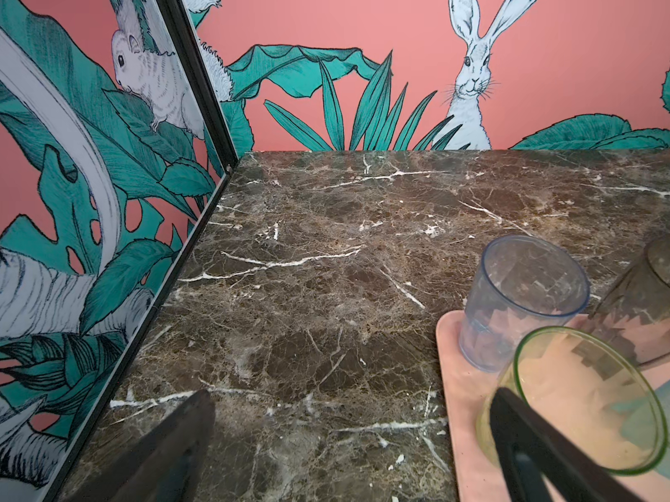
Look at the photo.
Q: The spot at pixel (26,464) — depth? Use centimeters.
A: Around 31.9 centimeters.
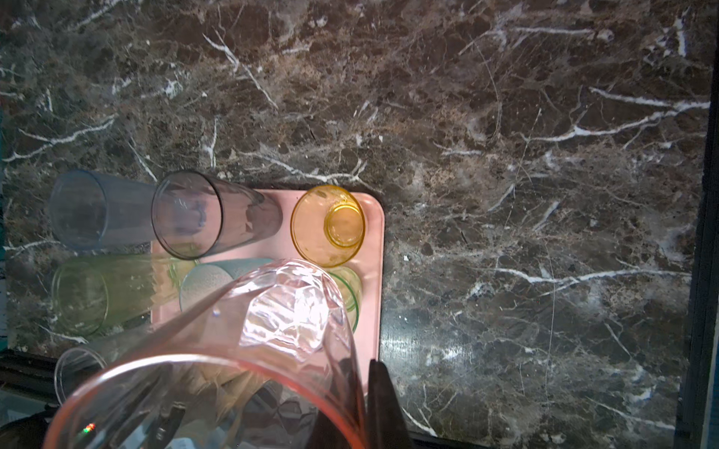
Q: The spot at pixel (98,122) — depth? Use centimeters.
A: Around 44.2 centimeters.
